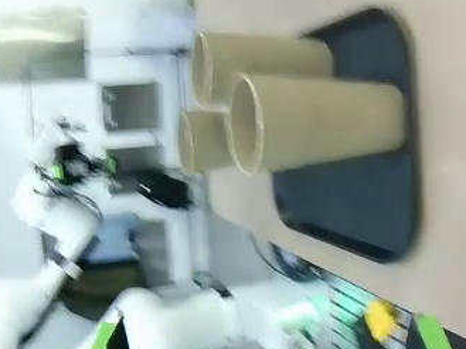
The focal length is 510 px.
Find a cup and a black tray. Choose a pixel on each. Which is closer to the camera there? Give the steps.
Cup: pixel (288, 124), depth: about 41.7 cm
Black tray: pixel (357, 203), depth: about 58.4 cm
Compare the depths: 41.7 < 58.4
Answer: cup
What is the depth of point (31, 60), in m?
3.88
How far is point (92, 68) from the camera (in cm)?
407.0
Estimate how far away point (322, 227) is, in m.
0.67
